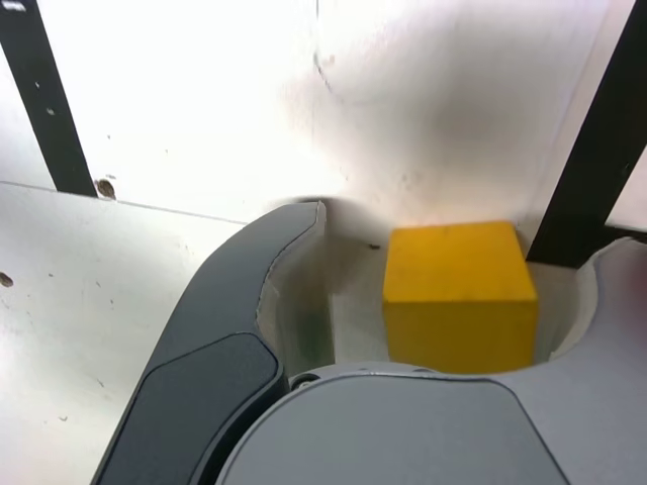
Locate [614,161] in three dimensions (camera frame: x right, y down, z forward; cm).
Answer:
(8.5, -2.4, 11.3)

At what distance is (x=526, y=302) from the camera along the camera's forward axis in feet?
0.327

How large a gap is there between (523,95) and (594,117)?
2.1cm

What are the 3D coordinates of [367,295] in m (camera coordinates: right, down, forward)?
(0.019, 0.021, 0.161)

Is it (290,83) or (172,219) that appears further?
(172,219)

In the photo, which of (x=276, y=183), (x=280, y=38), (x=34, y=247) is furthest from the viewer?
(x=34, y=247)

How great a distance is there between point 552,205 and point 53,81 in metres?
0.176

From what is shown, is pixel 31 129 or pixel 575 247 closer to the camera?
pixel 575 247

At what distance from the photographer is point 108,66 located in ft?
0.431

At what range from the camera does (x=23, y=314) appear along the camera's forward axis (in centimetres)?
22.4

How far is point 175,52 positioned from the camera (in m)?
0.124

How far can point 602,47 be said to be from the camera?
0.327 ft

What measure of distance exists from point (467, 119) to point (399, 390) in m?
0.088

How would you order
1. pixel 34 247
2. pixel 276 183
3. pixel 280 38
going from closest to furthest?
1. pixel 280 38
2. pixel 276 183
3. pixel 34 247

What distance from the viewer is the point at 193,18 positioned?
0.117 meters

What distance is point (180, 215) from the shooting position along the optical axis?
0.159 meters

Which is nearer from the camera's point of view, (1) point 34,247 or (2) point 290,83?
(2) point 290,83

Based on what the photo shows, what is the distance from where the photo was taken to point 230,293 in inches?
3.39

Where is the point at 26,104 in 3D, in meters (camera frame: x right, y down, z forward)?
(-0.110, -0.052, 0.147)

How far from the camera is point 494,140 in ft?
0.386

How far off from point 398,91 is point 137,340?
7.20 inches

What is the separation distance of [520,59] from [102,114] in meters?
0.138

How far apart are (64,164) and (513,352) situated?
176 mm
